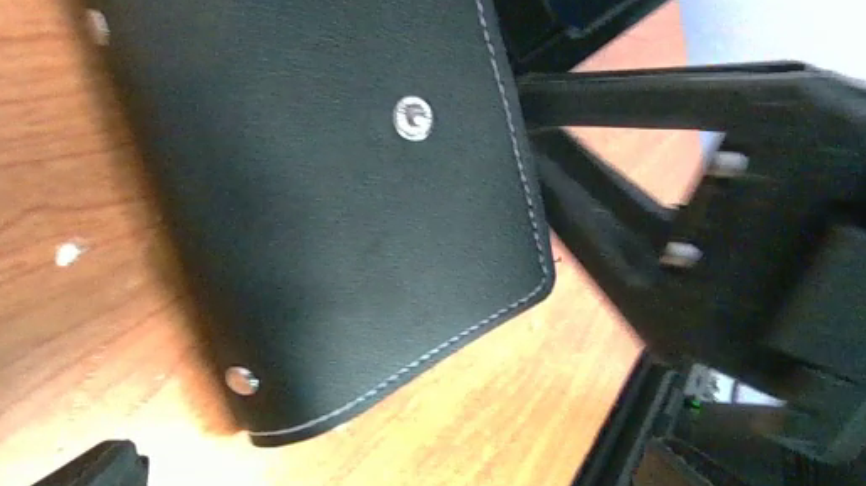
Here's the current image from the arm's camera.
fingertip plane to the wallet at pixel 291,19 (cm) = 5.6
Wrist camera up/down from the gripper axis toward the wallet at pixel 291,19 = up
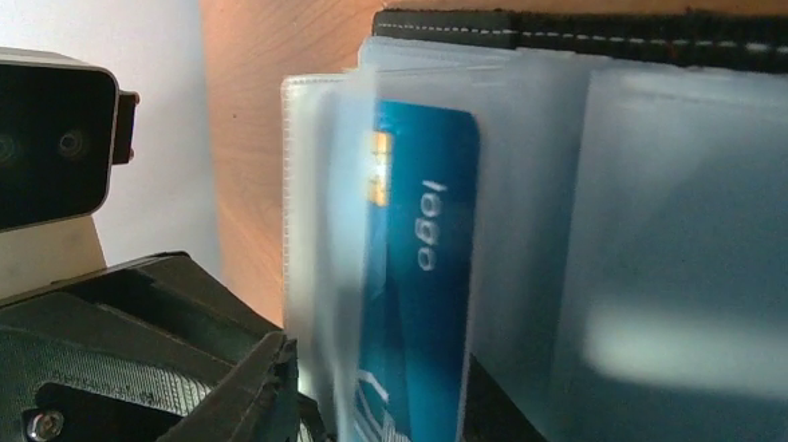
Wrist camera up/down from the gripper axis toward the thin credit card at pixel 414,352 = up
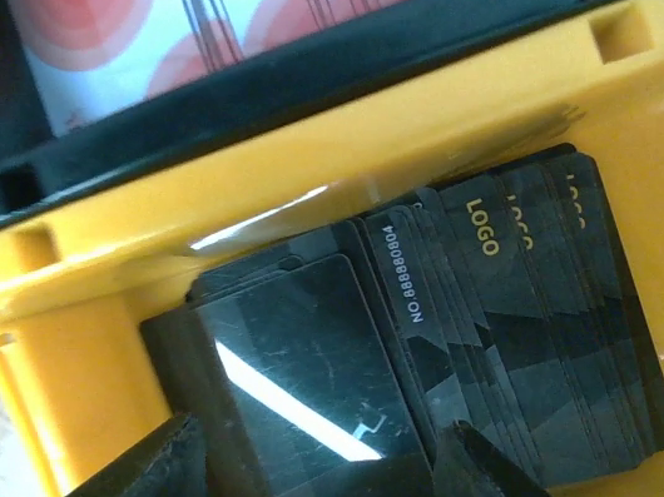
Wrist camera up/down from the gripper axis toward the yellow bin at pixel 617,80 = up
